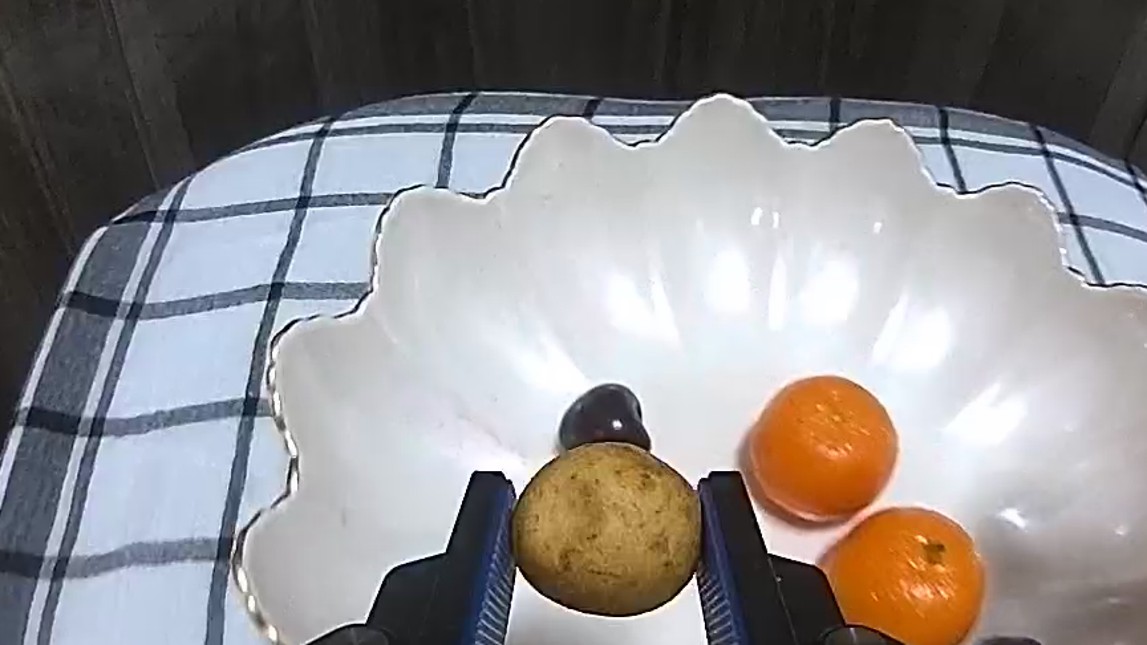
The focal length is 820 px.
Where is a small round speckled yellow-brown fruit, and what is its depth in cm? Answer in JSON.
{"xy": [610, 526], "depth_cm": 10.8}
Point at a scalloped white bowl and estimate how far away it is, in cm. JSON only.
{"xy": [713, 263], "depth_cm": 29.2}
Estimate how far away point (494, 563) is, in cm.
10.3
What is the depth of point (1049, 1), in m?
0.44
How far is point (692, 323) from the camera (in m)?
0.29
